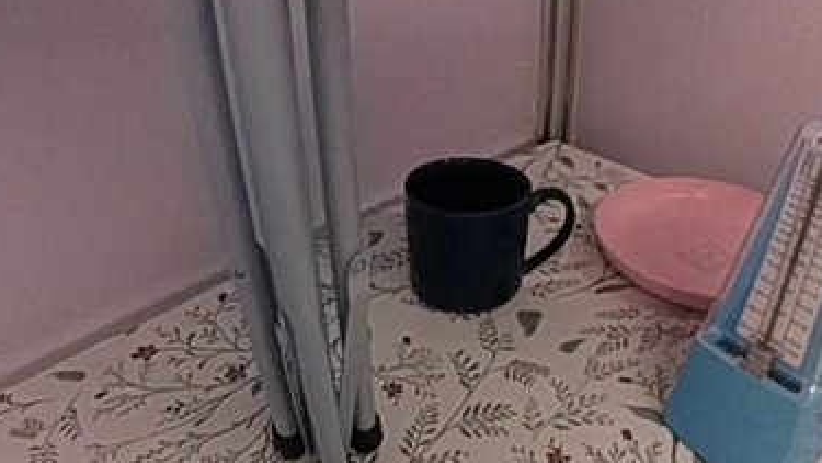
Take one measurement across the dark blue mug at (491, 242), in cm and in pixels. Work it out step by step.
Physical size ≈ 11.1 cm
Opposite edges: (491, 159), (491, 308)
Size in the image = 308 - 159 = 149 px
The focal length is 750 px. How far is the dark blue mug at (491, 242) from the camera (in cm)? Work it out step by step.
Depth = focal length · physical size / size in the image = 750 · 11.1 / 149 = 55.9 cm
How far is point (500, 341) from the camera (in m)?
0.512
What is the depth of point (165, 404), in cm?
45.4
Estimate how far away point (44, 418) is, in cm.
43.8
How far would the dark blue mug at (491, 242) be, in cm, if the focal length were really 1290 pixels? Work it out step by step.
Depth = focal length · physical size / size in the image = 1290 · 11.1 / 149 = 96.1 cm
